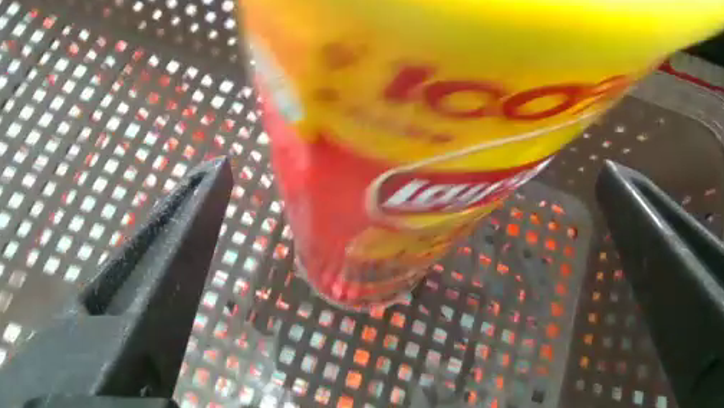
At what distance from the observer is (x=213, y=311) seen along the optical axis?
0.746 ft

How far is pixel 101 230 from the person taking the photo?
9.28 inches

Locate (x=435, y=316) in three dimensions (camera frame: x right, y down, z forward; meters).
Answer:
(0.037, 0.056, 0.234)

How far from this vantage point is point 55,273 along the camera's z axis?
22.7 cm

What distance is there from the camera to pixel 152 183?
0.803 feet

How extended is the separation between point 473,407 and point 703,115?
165 mm

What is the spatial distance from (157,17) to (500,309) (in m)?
0.238

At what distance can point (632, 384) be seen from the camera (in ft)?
0.604

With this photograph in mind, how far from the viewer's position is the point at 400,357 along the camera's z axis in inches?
8.92

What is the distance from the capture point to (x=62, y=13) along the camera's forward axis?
26.7 centimetres

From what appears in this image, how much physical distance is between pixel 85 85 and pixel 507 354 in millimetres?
265

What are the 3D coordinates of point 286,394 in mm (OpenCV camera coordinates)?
(-35, 88, 218)

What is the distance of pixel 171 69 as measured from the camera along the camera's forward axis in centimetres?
26.6

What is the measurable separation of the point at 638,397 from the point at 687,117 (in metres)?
0.117

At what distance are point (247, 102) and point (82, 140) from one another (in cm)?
8.8

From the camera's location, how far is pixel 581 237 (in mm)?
248

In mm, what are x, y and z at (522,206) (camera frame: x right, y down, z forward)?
(87, 1, 253)

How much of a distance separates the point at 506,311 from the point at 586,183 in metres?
0.079
